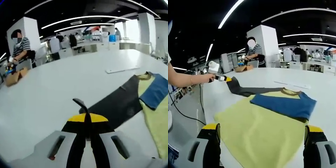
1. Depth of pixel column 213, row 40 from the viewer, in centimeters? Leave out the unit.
318
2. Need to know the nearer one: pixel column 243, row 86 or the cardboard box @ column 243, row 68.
pixel column 243, row 86
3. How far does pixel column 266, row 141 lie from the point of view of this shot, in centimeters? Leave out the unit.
16
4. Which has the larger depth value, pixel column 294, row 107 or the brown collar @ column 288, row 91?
brown collar @ column 288, row 91
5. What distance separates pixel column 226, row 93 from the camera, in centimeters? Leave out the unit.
56
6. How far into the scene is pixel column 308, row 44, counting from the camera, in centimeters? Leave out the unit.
410
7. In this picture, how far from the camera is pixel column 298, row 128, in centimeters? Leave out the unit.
16
